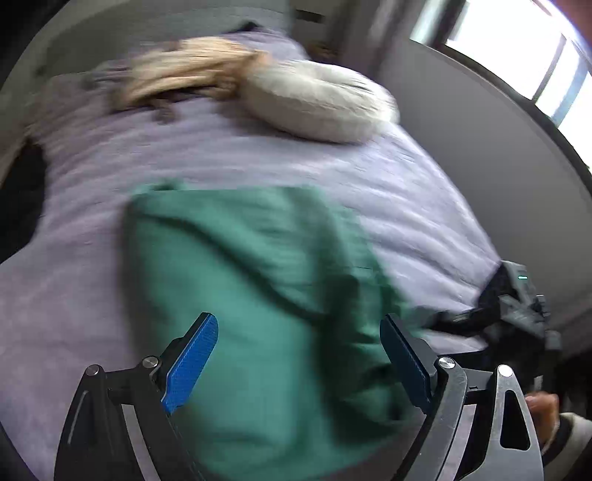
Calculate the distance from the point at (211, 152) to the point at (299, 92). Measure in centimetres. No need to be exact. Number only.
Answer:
19
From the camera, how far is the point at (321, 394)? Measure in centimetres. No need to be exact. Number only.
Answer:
17
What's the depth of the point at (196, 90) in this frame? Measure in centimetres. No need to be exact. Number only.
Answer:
45
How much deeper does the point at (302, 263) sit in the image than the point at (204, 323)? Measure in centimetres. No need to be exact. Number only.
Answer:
12
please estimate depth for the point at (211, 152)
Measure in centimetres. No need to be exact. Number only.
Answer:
34
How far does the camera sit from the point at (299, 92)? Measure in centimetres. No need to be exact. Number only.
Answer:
34
